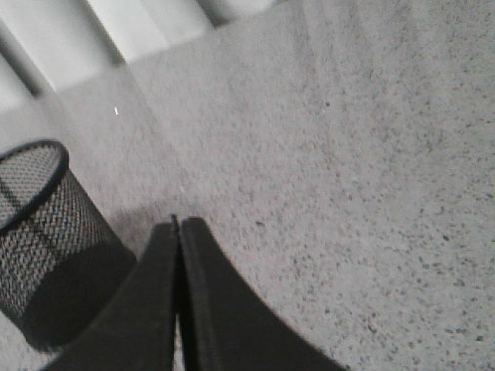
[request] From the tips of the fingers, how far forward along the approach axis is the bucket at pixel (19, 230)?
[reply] 0.108 m ahead.
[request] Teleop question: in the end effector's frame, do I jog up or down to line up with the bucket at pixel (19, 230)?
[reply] It's down in the gripper's frame.
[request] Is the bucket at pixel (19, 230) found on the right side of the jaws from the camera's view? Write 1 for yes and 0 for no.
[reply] 0
